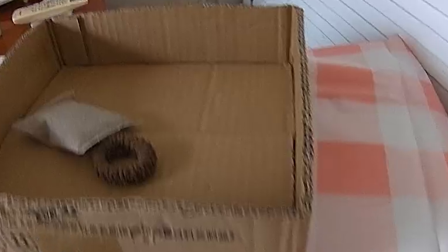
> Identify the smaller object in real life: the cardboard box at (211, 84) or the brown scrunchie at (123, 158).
The brown scrunchie
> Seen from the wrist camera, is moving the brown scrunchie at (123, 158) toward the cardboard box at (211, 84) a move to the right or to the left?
Right
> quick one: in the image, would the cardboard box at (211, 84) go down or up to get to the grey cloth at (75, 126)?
Down
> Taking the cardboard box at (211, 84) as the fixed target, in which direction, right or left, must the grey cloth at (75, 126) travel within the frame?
Right
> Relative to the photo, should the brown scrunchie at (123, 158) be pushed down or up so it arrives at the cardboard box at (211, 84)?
Up
